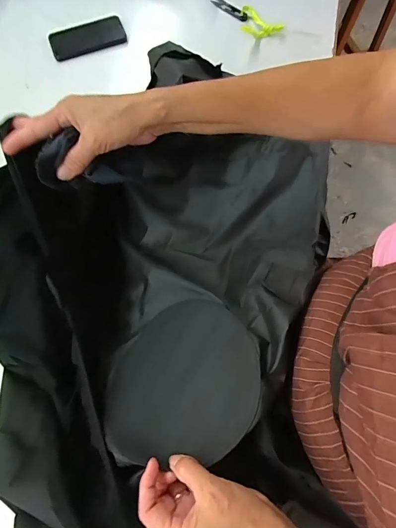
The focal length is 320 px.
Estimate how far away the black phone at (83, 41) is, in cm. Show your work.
Opposite edges: (51, 49), (123, 28)
Actual span parallel to the image plane ≈ 16.7 cm
Apparent span = √((123 - 51)² + (49 - 28)²) = 75 px
Depth = focal length · actual span / apparent span = 320 · 16.7 / 75 = 71.3 cm
